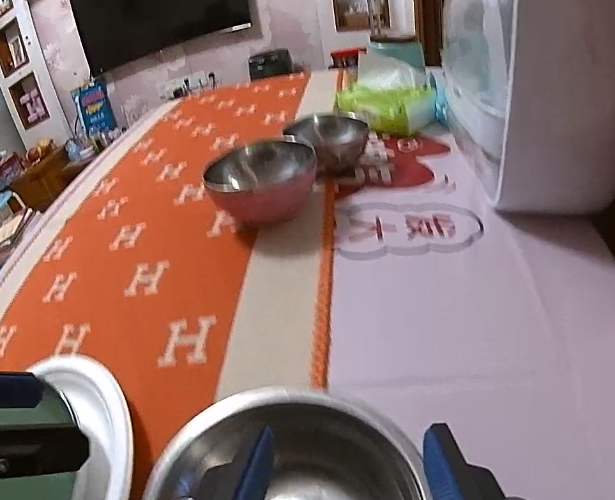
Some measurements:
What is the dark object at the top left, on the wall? It is a flat-screen television.
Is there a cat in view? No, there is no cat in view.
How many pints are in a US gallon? Eight pints
how far away is the white countertop appliance @ (545, 83) from the pink tablecloth @ (506, 338)
Use millimetres. No need to be exact. ~220 millimetres
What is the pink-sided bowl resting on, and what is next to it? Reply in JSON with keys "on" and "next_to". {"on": "orange cloth with a letter pattern", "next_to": "another metal bowl"}
